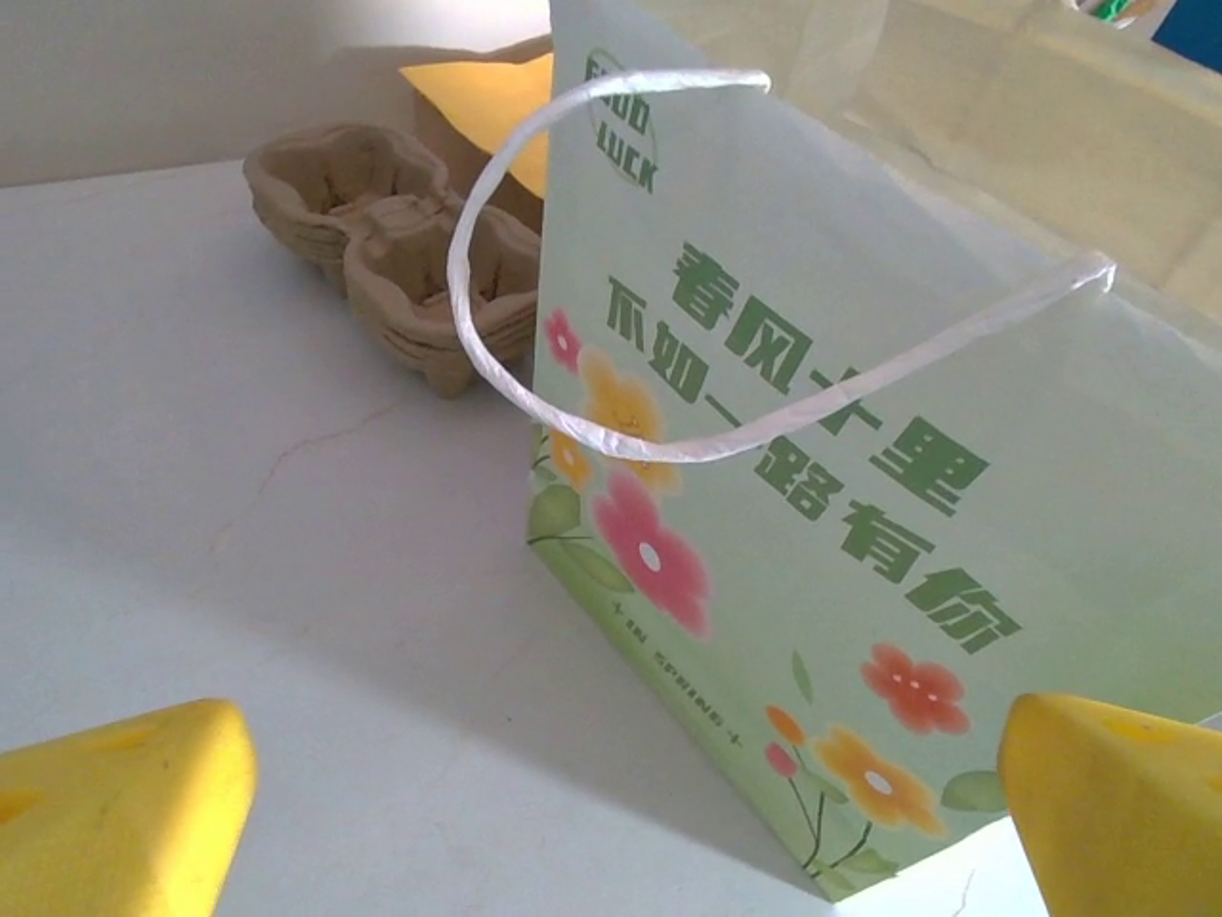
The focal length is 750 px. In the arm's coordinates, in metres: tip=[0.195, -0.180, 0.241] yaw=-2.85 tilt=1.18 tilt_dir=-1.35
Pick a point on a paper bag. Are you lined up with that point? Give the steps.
Paper bag: pixel (802, 478)
Going straight down, the gripper lands: below the picture
Error right in the picture ≈ 0.051 m
Error up in the picture ≈ 0.083 m
Picture right, in the arm's axes = (cos(yaw), sin(yaw)) = (cos(-2.85), sin(-2.85)) = (-0.958, -0.287)
Picture up, in the arm's axes = (-sin(yaw), cos(yaw)) = (0.287, -0.958)
Move = error right × picture right + error up × picture up = 0.051 × (-0.958, -0.287) + 0.083 × (0.287, -0.958) = (-0.025, -0.094) m
Goal = tip + move = (0.195, -0.180) + (-0.025, -0.094) = (0.170, -0.274) m
Distance to move = √((-0.025)² + (-0.094)²) = 0.097 m
Lined up (within 0.02 m)? 0.097 ≥ 0.02, so no
